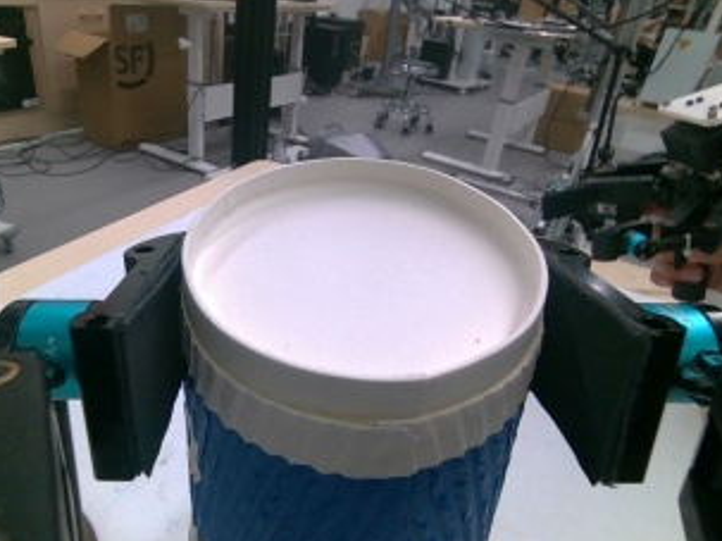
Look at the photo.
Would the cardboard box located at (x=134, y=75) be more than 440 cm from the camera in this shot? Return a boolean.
False

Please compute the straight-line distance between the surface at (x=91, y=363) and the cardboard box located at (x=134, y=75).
Around 257.7 cm

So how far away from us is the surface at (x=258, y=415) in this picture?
Around 7.4 cm

